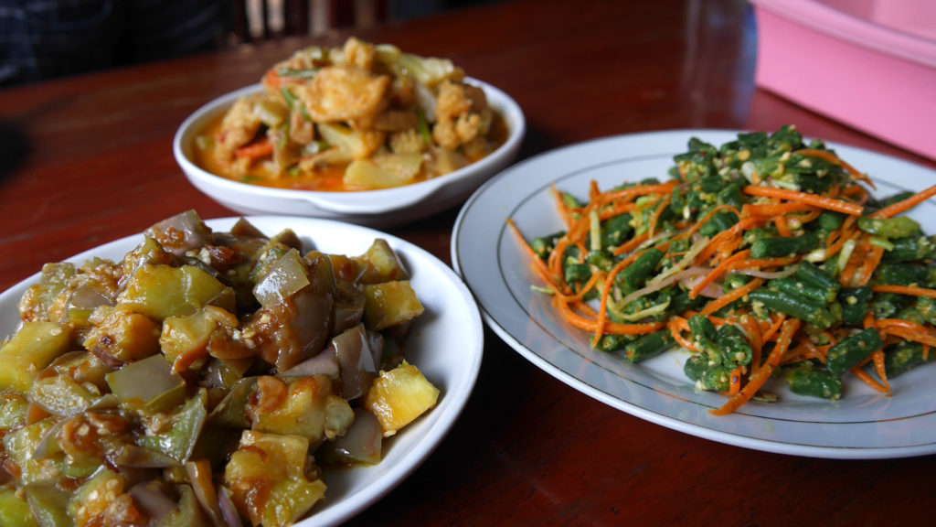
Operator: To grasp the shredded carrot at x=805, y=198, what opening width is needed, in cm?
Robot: 0.5 cm.
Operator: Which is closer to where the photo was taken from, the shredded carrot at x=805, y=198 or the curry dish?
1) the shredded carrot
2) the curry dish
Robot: 1
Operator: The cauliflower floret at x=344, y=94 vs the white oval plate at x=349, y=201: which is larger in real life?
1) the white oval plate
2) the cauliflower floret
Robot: 1
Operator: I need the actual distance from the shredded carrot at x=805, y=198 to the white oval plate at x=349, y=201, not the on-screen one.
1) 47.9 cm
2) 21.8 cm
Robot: 2
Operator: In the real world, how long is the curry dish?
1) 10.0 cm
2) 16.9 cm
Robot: 2
